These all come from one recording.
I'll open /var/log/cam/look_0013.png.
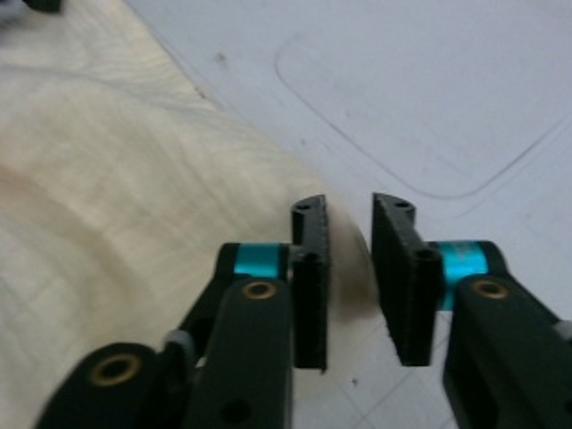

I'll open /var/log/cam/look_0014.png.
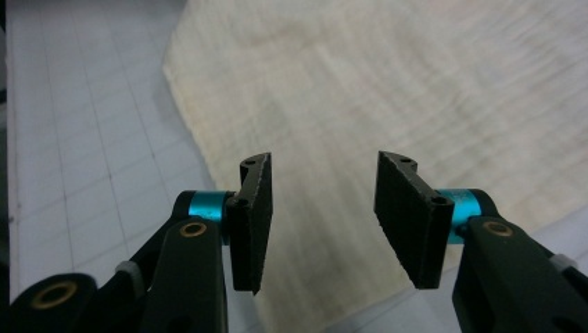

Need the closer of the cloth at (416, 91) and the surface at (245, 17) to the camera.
the cloth at (416, 91)

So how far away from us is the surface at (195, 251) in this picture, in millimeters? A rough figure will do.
61 millimetres

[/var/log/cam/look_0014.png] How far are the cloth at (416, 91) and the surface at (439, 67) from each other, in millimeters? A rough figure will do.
22 millimetres

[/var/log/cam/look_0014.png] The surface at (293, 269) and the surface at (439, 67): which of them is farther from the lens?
the surface at (439, 67)

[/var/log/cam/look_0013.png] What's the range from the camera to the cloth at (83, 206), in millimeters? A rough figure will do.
183 millimetres

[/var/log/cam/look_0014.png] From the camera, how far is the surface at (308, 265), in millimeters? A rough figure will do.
119 millimetres

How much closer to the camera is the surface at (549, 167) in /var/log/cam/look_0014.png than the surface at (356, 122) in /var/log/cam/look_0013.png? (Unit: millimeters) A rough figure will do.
71 millimetres

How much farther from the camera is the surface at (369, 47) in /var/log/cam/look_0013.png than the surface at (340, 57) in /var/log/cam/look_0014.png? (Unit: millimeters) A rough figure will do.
50 millimetres

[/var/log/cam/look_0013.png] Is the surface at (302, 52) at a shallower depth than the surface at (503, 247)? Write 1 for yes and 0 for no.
0

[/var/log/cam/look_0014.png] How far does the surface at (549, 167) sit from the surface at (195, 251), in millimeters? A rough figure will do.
147 millimetres

